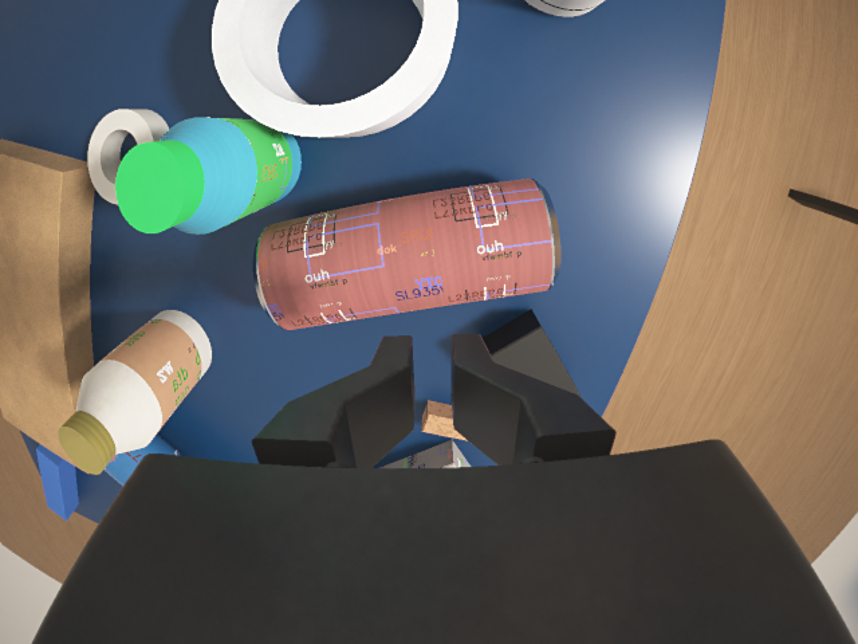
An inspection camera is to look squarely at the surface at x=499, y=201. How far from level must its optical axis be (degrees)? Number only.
39
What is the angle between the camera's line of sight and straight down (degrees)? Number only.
25
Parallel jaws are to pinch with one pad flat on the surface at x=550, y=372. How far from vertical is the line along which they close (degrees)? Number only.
0
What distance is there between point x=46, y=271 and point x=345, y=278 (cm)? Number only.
21
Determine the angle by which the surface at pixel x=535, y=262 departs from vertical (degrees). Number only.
80
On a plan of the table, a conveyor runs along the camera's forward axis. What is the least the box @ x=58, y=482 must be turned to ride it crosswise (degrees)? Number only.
58
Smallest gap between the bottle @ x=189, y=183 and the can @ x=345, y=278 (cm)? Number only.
1
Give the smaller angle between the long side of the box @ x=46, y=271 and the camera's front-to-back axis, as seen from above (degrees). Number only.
20
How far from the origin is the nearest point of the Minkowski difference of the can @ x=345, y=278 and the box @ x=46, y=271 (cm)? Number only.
14
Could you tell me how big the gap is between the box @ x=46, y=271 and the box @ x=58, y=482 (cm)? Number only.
2
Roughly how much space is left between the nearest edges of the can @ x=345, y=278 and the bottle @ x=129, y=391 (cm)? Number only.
7
